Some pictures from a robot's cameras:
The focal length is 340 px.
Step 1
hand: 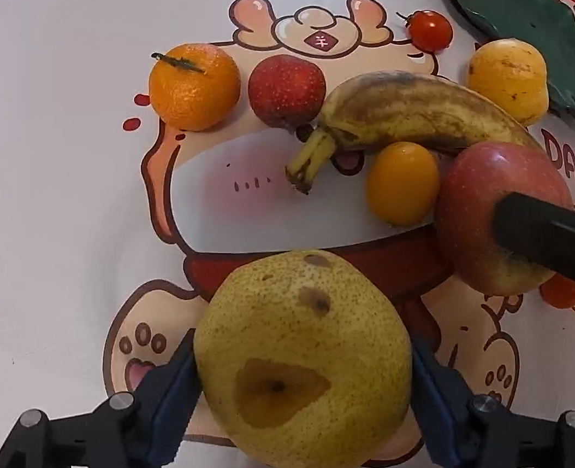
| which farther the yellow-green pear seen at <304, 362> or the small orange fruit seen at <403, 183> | small orange fruit |
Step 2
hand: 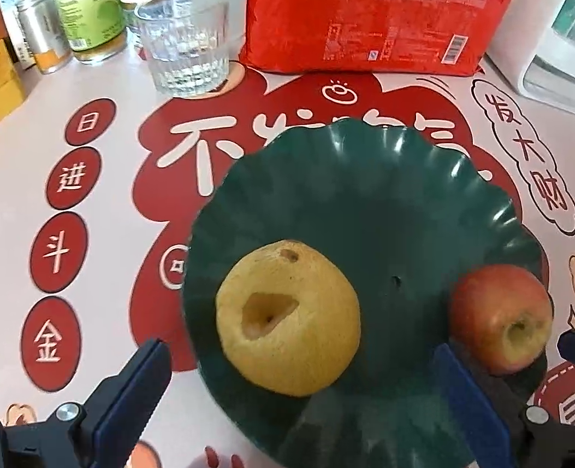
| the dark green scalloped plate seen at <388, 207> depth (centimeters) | 22.6 |
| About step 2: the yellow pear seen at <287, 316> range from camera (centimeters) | 13.5 |
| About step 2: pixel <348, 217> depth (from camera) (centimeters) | 22.1 |
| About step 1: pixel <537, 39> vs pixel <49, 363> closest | pixel <49, 363> |
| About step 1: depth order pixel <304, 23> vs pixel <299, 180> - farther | pixel <304, 23> |
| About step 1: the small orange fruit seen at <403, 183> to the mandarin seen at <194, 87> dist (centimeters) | 9.1 |
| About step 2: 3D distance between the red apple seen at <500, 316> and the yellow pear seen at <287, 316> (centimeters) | 10.9 |
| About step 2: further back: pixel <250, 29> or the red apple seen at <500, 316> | pixel <250, 29> |
